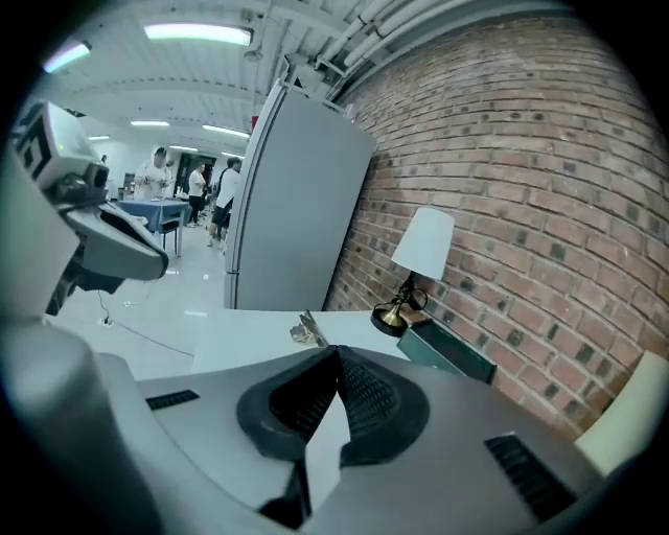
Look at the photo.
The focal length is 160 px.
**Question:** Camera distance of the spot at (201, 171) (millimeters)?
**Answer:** 2686 millimeters

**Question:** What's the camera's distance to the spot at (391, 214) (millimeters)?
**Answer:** 665 millimeters

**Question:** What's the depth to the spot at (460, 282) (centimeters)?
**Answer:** 40.0 centimeters

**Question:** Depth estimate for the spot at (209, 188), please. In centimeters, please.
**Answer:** 313.5 centimeters

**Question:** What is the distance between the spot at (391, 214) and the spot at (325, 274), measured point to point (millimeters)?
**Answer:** 461 millimeters

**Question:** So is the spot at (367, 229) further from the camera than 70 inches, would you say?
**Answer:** no

